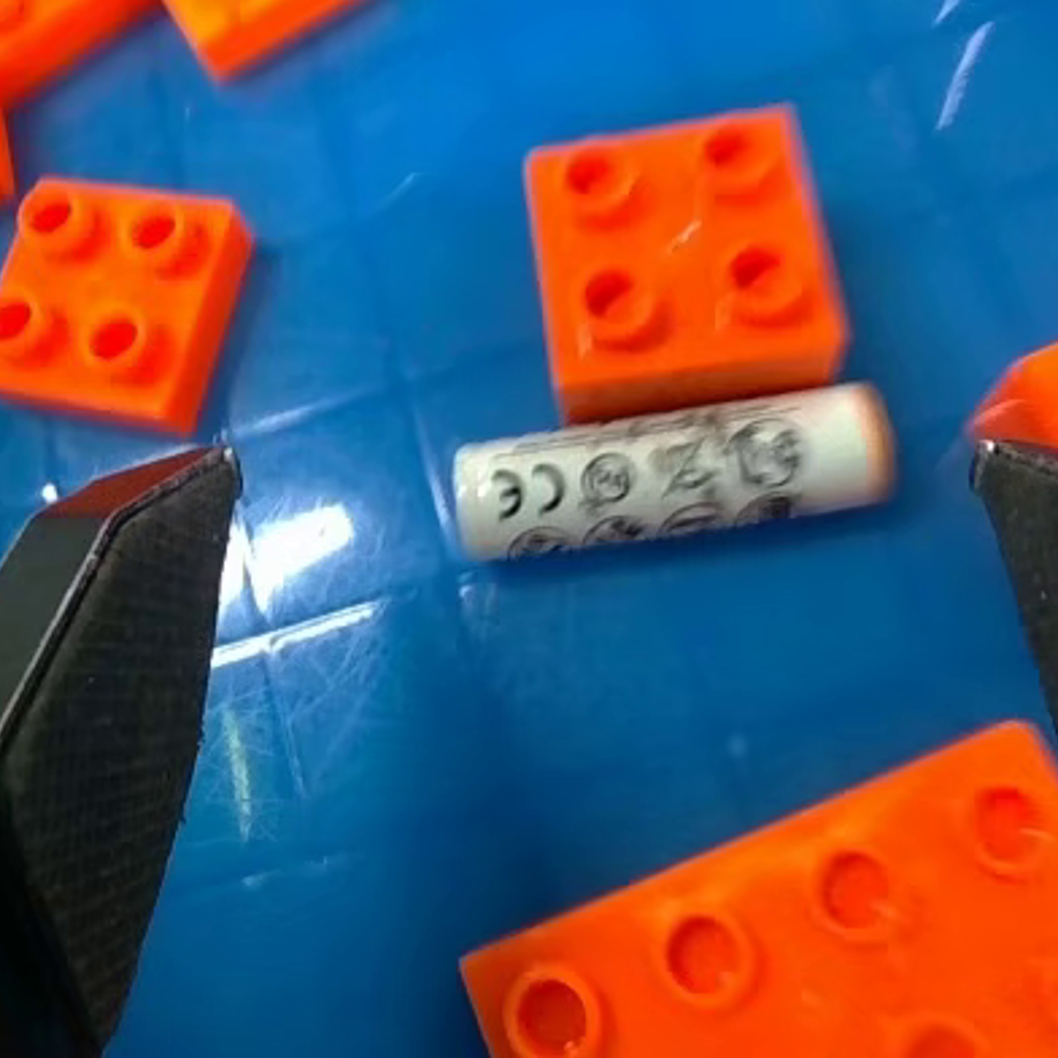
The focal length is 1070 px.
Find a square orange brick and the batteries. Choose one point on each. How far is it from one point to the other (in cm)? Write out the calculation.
Square orange brick: pixel (686, 255), depth: about 12.7 cm
Batteries: pixel (670, 476), depth: about 12.1 cm
Difference in the image plane: about 2.6 cm
Depth difference = 12.7 - 12.1 = 0.6 cm
Total distance = sqrt(difference in the image plane^2 + depth difference^2) = sqrt(2.6^2 + 0.6^2) = 2.7 cm
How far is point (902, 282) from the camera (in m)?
0.14
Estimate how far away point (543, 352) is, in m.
0.14
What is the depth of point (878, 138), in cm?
14.5
